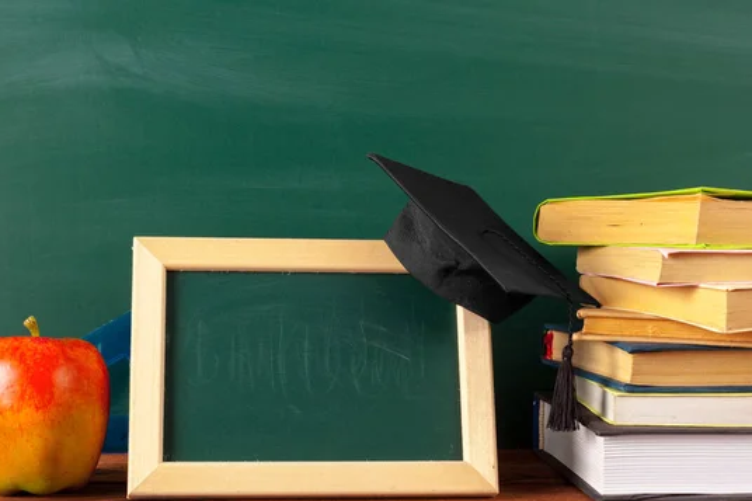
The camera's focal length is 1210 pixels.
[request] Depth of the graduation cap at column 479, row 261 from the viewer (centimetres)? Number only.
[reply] 61.4
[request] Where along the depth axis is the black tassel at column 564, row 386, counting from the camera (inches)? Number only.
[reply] 26.3
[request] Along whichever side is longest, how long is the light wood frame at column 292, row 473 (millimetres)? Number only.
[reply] 207
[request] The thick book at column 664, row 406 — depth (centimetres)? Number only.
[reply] 65.0
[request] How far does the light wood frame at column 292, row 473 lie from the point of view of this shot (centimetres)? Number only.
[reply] 65.5
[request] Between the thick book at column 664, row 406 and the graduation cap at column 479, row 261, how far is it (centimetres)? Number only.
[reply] 13.5
